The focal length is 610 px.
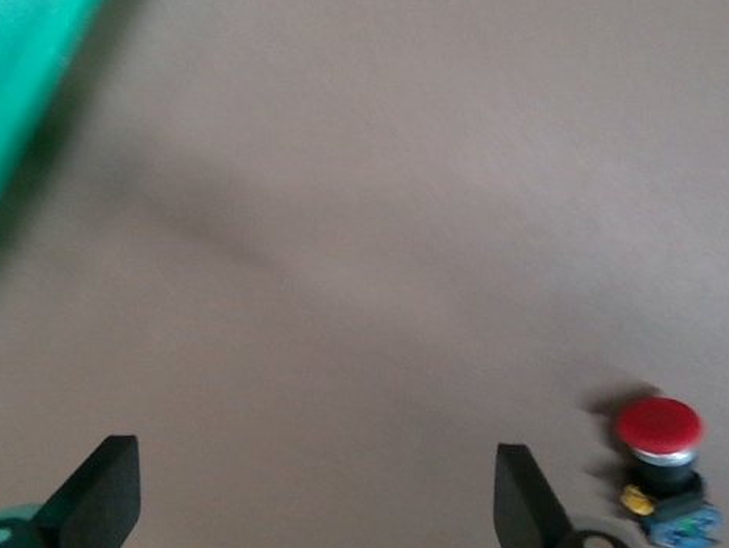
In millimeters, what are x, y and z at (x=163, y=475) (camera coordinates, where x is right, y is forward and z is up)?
(-103, 312, -103)

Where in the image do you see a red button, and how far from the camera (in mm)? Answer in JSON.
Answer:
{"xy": [662, 469], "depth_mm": 301}

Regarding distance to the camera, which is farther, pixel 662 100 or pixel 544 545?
pixel 662 100

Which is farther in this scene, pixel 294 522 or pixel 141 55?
pixel 294 522

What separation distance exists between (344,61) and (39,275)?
17.0 cm

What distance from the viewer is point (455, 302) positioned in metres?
0.297

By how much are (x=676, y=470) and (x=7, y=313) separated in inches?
12.98

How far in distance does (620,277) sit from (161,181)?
22.4 cm

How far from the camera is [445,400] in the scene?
0.313m

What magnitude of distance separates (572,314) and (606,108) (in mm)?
101

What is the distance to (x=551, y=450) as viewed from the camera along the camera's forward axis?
0.327 m

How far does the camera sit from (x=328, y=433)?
1.026 feet

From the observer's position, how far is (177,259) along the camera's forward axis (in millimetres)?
280

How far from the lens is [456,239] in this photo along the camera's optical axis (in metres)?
0.288

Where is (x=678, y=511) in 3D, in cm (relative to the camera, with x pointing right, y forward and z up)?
(15.8, 30.9, -11.9)

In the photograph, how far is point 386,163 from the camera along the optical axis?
274 millimetres

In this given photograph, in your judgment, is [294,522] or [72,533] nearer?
[72,533]

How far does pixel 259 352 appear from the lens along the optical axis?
296 millimetres
